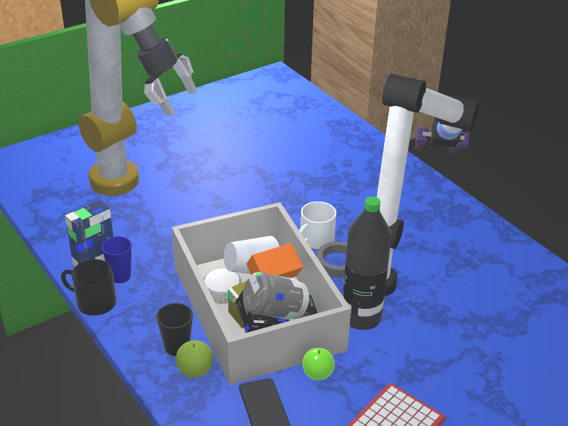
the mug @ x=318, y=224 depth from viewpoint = 2.06 meters
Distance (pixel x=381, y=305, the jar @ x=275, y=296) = 0.27 meters
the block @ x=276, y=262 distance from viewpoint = 1.87 meters
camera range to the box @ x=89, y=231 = 1.94 meters
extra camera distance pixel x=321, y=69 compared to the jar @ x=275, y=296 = 1.92 meters
